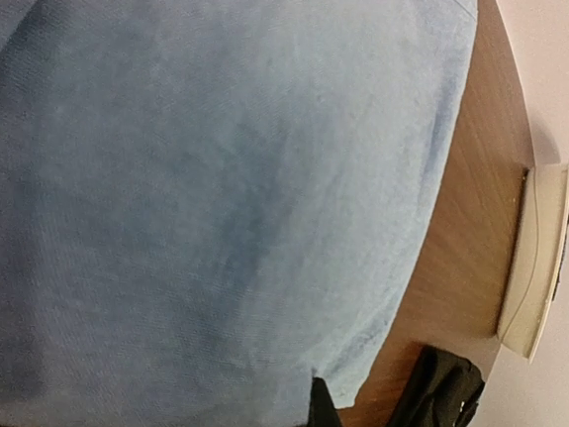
<question>Tell which is farther away: the spot at (109, 74) or the spot at (284, 232).</question>
<answer>the spot at (284, 232)</answer>
<question>For my depth test, please say which of the spot at (61, 271) and the spot at (230, 363) is the farther object.</question>
<answer>the spot at (230, 363)</answer>
<question>Looking at this photo, what's the depth of the spot at (162, 415)?</question>
<answer>roughly 80mm</answer>
<question>In the actual world, the spot at (230, 363) is how far from the spot at (162, 415)?</question>
<answer>roughly 27mm</answer>
<question>Estimate how far the spot at (284, 232) lies from the spot at (109, 74) in the physical scene.</question>
<answer>roughly 69mm</answer>
